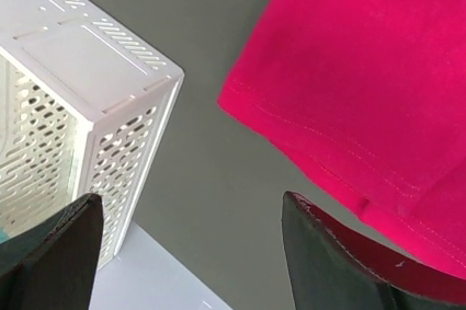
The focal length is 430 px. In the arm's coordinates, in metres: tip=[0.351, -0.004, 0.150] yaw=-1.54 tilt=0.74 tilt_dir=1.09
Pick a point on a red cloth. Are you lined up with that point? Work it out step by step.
Red cloth: at (383, 70)
Spot straight below the gripper: (331, 93)
Gap right in the picture ≈ 0.023 m
Gap up in the picture ≈ 0.017 m
Picture right, in the arm's axes = (cos(yaw), sin(yaw)) = (cos(-1.54), sin(-1.54)) = (0.031, -1.000)
Picture up, in the arm's axes = (-sin(yaw), cos(yaw)) = (1.000, 0.031)
Move = gap right × picture right + gap up × picture up = 0.023 × (0.031, -1.000) + 0.017 × (1.000, 0.031) = (0.018, -0.022) m
New position = tip + move = (0.351, -0.004) + (0.018, -0.022) = (0.369, -0.026) m
Distance to move = √(0.018² + (-0.022)²) = 0.028 m
Lined up (within 0.02 m)? 0.028 ≥ 0.02, so no
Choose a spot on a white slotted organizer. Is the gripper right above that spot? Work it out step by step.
White slotted organizer: at (46, 107)
Spot straight below the gripper: (331, 93)
Gap right in the picture ≈ -0.212 m
Gap up in the picture ≈ -0.055 m
Picture right, in the arm's axes = (cos(yaw), sin(yaw)) = (cos(-1.54), sin(-1.54)) = (0.031, -1.000)
Picture up, in the arm's axes = (-sin(yaw), cos(yaw)) = (1.000, 0.031)
Move = gap right × picture right + gap up × picture up = -0.212 × (0.031, -1.000) + (-0.055) × (1.000, 0.031) = (-0.062, 0.210) m
New position = tip + move = (0.351, -0.004) + (-0.062, 0.210) = (0.289, 0.206) m
Distance to move = √((-0.062)² + 0.210²) = 0.219 m
Lined up (within 0.02 m)? 0.219 ≥ 0.02, so no
